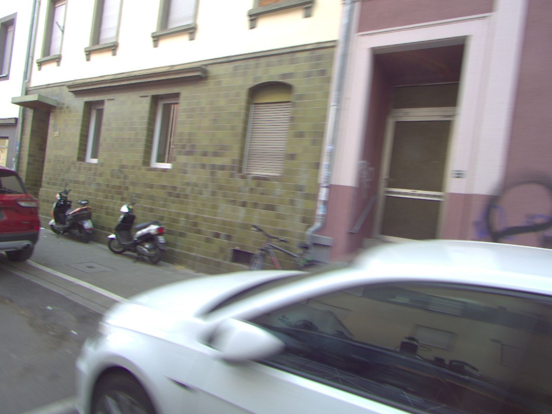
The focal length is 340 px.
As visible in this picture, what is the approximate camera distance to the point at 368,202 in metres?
6.07

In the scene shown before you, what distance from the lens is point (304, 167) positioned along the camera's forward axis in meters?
5.66

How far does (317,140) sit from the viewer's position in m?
5.61

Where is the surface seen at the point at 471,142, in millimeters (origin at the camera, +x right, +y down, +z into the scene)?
(2555, -810, 4518)

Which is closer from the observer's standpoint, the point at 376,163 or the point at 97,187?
the point at 376,163

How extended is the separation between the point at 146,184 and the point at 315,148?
4115mm

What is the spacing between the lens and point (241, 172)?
254 inches

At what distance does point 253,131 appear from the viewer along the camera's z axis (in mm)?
6587

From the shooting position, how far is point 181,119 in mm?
7206

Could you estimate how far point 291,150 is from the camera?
579cm

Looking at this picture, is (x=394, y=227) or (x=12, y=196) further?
(x=394, y=227)

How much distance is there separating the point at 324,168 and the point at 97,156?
7.23m

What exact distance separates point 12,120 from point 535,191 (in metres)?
13.5

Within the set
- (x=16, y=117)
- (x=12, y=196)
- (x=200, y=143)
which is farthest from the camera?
(x=16, y=117)

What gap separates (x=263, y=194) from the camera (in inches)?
237

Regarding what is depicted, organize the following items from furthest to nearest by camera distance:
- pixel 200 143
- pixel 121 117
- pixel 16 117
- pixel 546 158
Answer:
pixel 16 117
pixel 121 117
pixel 200 143
pixel 546 158

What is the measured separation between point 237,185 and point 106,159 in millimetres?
4190

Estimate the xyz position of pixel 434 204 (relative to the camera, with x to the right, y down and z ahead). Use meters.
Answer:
(2.71, -0.04, 5.87)

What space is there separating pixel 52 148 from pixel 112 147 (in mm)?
2836

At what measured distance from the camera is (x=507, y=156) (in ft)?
14.0

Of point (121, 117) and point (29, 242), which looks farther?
point (121, 117)

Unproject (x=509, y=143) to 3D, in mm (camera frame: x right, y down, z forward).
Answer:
(2877, -752, 4263)

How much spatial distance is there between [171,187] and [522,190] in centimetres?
603
